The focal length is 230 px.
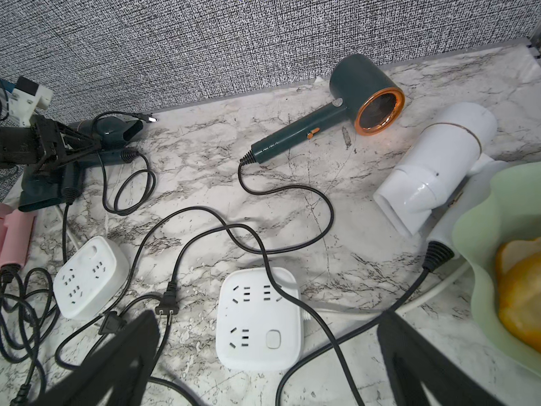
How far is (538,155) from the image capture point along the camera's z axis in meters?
0.29

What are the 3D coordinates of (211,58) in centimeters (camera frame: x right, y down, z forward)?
(-12.7, -28.9, 47.9)

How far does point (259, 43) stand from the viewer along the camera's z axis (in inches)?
17.46

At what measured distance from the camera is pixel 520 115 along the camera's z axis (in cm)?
32.3

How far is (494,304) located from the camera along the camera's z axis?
0.698ft

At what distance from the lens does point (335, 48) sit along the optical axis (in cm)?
43.7

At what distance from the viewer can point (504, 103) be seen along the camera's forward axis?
0.34 metres

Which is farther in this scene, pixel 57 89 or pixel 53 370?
pixel 57 89

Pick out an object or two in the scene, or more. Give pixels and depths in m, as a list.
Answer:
- green blow dryer (357,87): 0.334 m
- white power strip (255,337): 0.251 m

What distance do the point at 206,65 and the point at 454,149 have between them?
1.570 feet

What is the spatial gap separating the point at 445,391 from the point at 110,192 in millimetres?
569

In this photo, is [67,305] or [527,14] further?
[527,14]

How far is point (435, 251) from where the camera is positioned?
0.821 ft

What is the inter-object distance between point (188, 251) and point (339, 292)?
0.762 ft

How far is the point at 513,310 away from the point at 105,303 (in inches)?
19.42

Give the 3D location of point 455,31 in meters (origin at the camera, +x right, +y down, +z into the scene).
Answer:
(0.328, -0.281, 0.394)

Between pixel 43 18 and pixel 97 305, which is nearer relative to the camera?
pixel 97 305

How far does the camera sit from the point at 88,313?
34.0 cm
